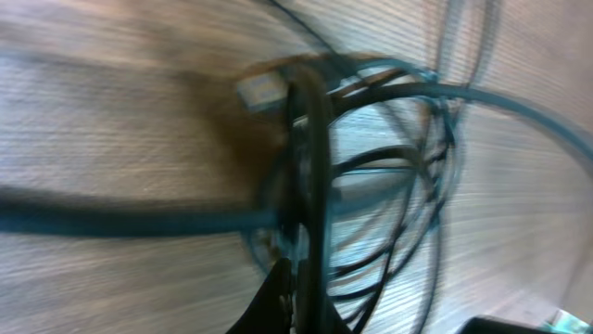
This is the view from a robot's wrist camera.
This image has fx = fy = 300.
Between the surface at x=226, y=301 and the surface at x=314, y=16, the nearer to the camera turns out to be the surface at x=314, y=16.
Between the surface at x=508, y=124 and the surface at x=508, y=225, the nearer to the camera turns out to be the surface at x=508, y=124.
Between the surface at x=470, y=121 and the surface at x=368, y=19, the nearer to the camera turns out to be the surface at x=368, y=19.
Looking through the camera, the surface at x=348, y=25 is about 12 centimetres away.
